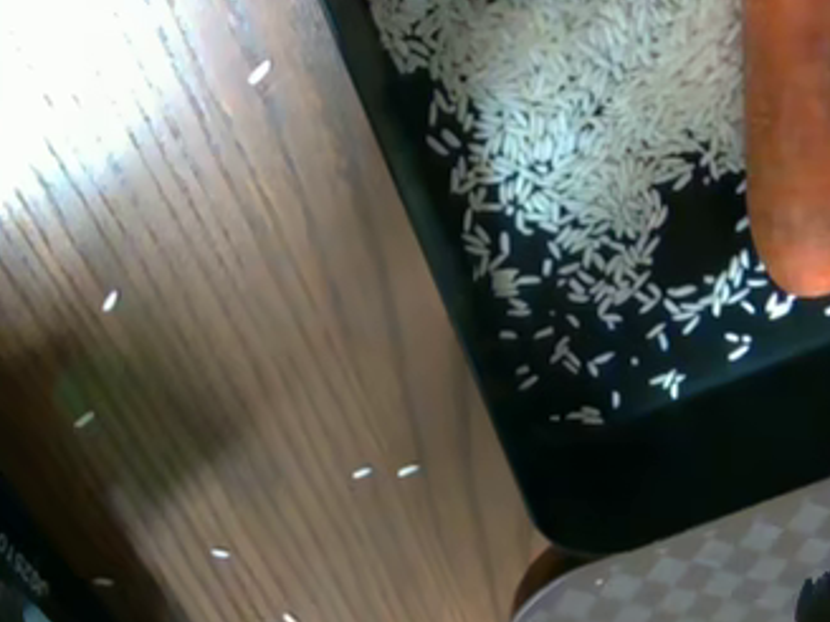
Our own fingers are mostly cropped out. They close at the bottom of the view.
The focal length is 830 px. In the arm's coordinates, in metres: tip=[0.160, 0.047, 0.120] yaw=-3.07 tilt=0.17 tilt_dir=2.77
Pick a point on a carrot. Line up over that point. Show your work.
Carrot: pixel (808, 158)
Spot straight below the gripper: (331, 198)
Error right in the picture ~ 0.108 m
Error up in the picture ~ 0.018 m
Picture right, in the arm's axes = (cos(yaw), sin(yaw)) = (cos(-3.07), sin(-3.07)) = (-0.997, -0.072)
Picture up, in the arm's axes = (-sin(yaw), cos(yaw)) = (0.072, -0.997)
Move = error right * picture right + error up * picture up = 0.108 * (-0.997, -0.072) + 0.018 * (0.072, -0.997) = (-0.106, -0.026) m
Goal = tip + move = (0.160, 0.047) + (-0.106, -0.026) = (0.054, 0.021) m
Distance to move = sqrt((-0.106)**2 + (-0.026)**2) = 0.109 m
Lined up already (within 0.02 m)? 0.109 >= 0.02, so no
